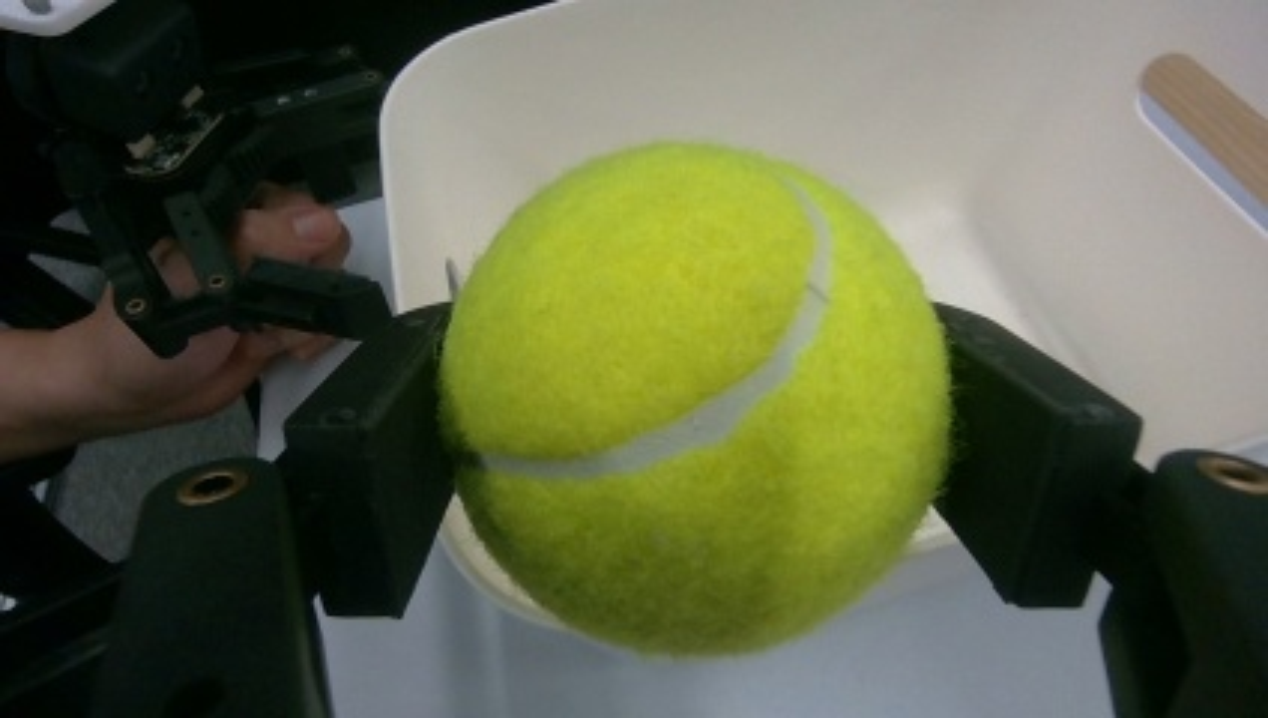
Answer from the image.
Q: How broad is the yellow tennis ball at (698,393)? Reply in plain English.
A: Width-wise, the yellow tennis ball at (698,393) comes in at 2.5in.
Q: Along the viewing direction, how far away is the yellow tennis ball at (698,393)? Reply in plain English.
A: From the lens, the yellow tennis ball at (698,393) is about 2.7in away.
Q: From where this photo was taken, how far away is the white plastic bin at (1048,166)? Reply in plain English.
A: The distance from the camera to the white plastic bin at (1048,166) is 10.9in.
